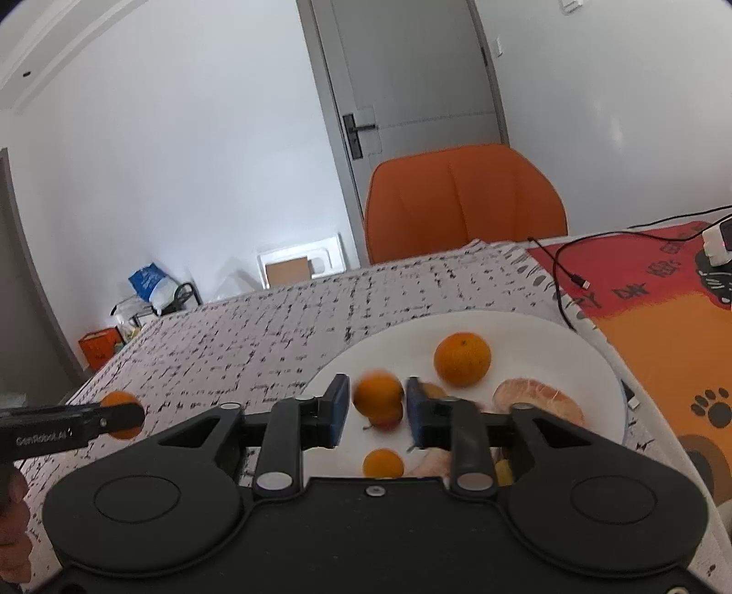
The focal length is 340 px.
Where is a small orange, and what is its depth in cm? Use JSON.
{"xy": [463, 353], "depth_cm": 23.2}
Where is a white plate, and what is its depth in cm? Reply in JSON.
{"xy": [530, 347], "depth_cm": 23.3}
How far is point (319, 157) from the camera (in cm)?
157.7
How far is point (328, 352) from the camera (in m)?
0.337
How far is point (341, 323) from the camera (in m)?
0.386
